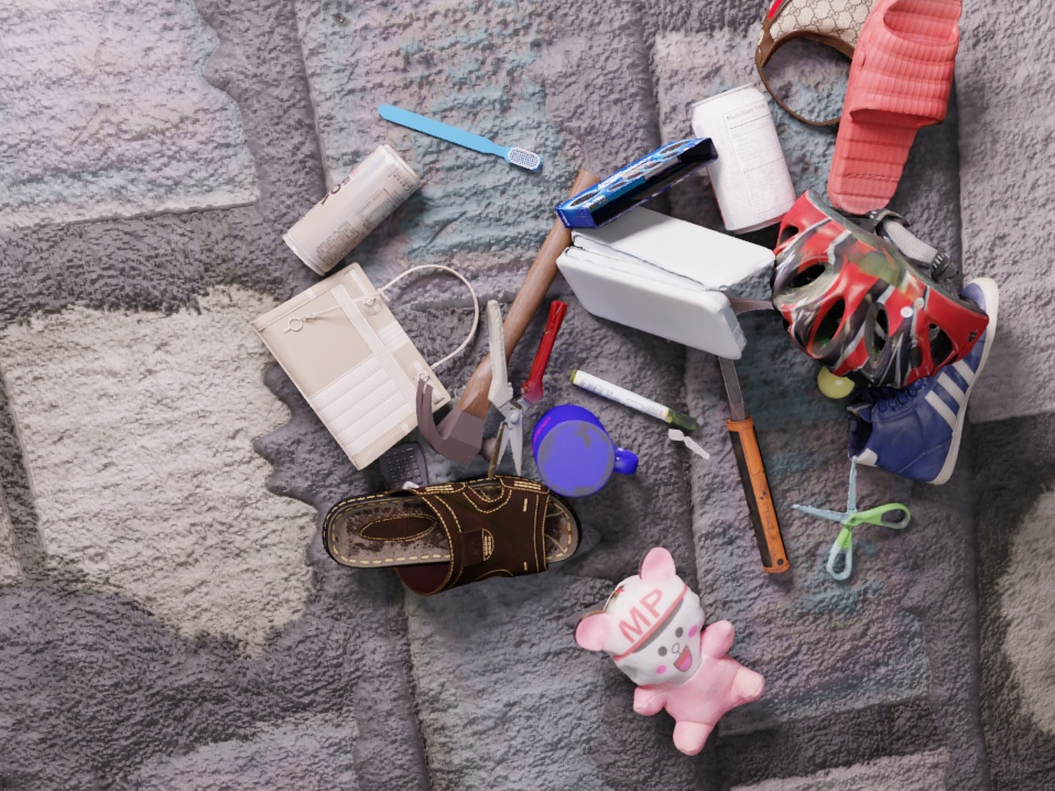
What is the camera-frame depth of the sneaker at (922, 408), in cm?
109.5
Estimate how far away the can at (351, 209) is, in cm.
98.3
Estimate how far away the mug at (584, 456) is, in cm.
105.0
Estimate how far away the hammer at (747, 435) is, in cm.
110.4
